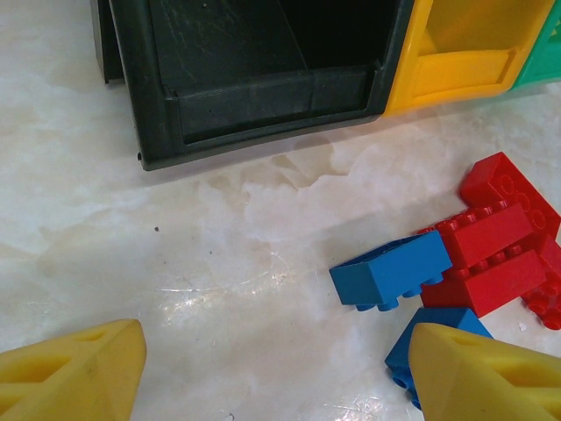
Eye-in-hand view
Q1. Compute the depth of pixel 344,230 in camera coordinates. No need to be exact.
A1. Depth: 185 mm.

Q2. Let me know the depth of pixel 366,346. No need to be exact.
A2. Pixel 366,346 sits about 173 mm away.

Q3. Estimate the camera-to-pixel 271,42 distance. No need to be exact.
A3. The camera is 195 mm from pixel 271,42.

